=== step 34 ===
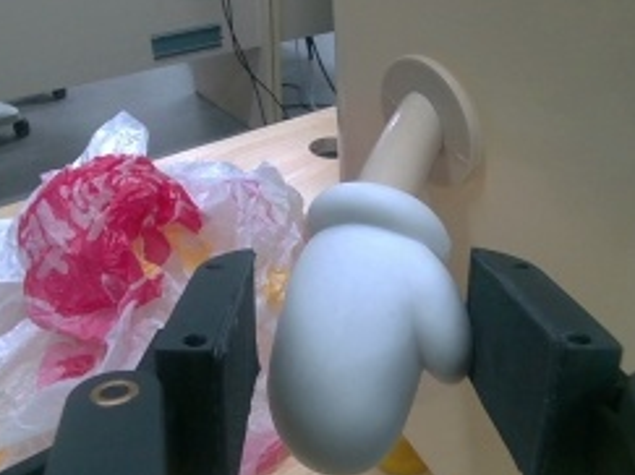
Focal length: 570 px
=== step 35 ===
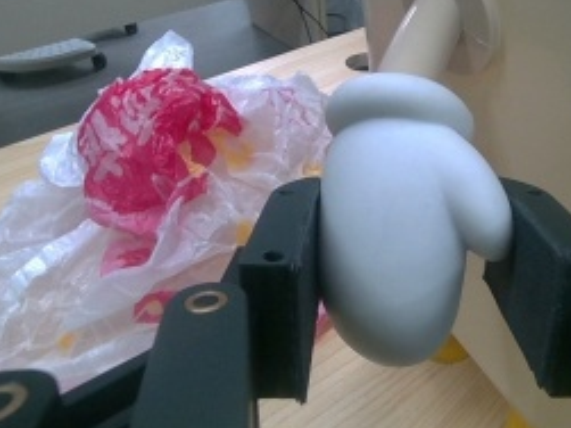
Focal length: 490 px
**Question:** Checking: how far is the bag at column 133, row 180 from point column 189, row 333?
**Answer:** 247 millimetres

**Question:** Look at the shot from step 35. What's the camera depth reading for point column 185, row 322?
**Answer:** 69 millimetres

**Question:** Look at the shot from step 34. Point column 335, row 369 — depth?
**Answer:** 87 millimetres

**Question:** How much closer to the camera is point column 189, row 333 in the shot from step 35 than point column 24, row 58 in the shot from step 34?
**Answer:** 1267 millimetres

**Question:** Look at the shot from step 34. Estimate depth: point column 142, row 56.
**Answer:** 1497 millimetres

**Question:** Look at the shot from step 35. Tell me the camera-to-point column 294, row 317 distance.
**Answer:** 77 millimetres

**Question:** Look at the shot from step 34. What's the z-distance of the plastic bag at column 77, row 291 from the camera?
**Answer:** 291 millimetres

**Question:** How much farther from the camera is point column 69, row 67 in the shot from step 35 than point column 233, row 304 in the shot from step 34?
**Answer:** 1870 millimetres

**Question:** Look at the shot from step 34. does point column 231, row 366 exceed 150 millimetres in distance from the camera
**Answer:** No

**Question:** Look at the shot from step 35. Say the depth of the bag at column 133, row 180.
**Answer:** 299 millimetres

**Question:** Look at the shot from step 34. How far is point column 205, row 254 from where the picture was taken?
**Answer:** 319 millimetres

